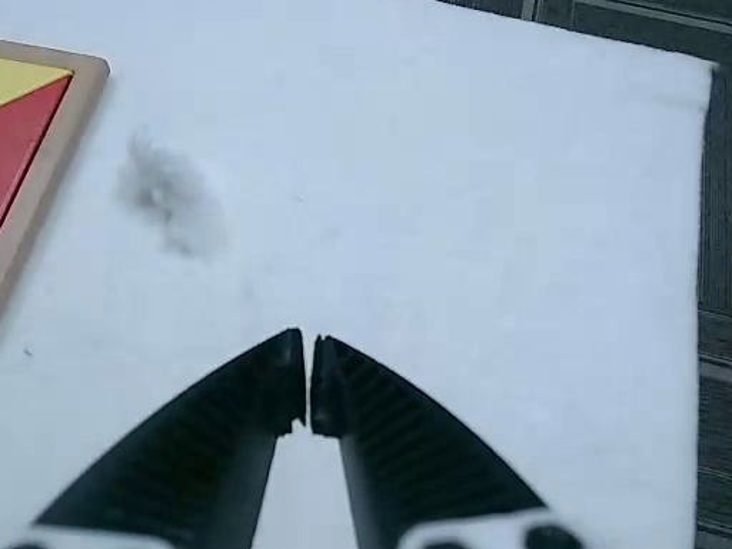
Operator: For this image, is the spot at x=176, y=185 less than 6 inches away from the camera?
Robot: no
Operator: In this picture, how far from the camera is the spot at x=348, y=36?
Robot: Looks like 11.2 inches.
Operator: What's the range from the camera to the spot at x=139, y=290?
Robot: 9.1 inches from the camera.
Operator: How far off is the spot at x=435, y=142 from whoever took this picture?
Robot: Looks like 10.4 inches.
Operator: Between the spot at x=145, y=196 and the spot at x=458, y=495, which is nearer the lens?
Robot: That's the spot at x=458, y=495.
Operator: Is the gap between the camera and the spot at x=205, y=85 smaller than 26 inches?
Robot: yes
